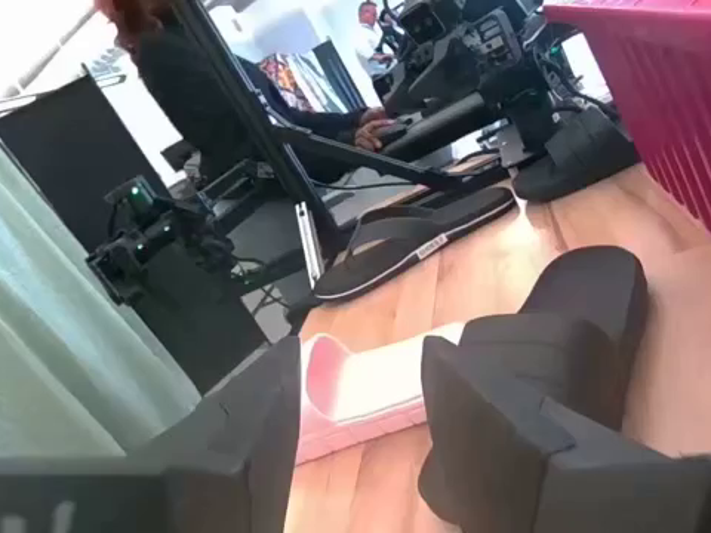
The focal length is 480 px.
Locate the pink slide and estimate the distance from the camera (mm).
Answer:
[356,388], 407 mm

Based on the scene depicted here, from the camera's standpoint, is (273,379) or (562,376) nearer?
(273,379)

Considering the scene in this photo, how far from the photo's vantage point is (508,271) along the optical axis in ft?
1.602

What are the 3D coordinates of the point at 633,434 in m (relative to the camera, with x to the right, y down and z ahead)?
(0.152, 0.093, 0.273)

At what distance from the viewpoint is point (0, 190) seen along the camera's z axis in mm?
2120

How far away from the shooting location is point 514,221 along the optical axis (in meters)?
0.577

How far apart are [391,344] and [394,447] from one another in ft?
0.449

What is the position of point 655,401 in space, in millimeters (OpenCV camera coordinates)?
(170, 77, 283)

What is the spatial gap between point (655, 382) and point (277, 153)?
601 mm

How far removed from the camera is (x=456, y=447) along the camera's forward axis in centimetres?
8.7

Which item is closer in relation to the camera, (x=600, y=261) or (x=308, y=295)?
(x=600, y=261)

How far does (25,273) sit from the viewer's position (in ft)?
6.650

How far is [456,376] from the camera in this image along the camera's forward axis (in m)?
0.086

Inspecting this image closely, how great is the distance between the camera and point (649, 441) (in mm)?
265

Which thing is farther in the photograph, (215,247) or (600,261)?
(215,247)

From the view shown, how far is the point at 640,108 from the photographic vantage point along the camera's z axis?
398mm

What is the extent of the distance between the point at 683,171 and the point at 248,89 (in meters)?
0.567

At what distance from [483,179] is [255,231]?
438mm
